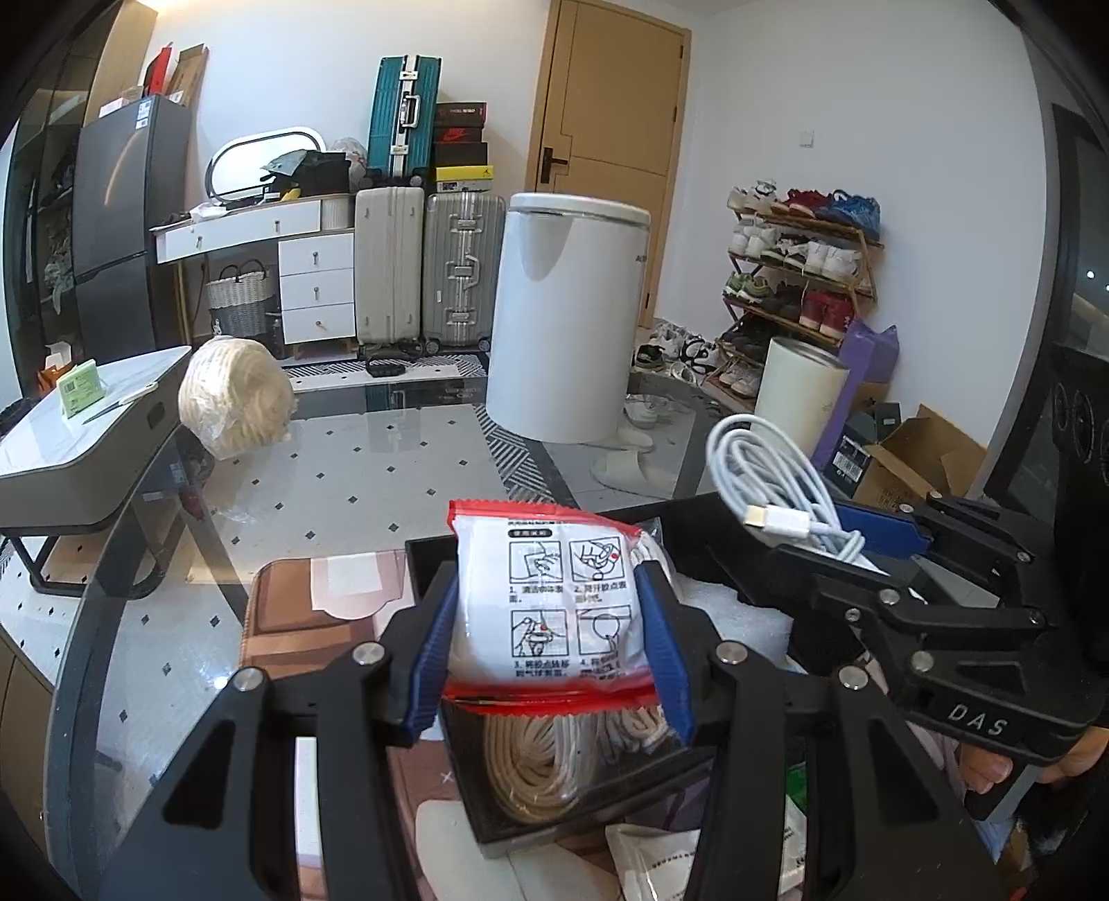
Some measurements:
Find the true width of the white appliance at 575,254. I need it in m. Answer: Probably around 0.130 meters.
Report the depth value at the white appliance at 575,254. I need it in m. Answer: The camera is 0.314 meters from the white appliance at 575,254.
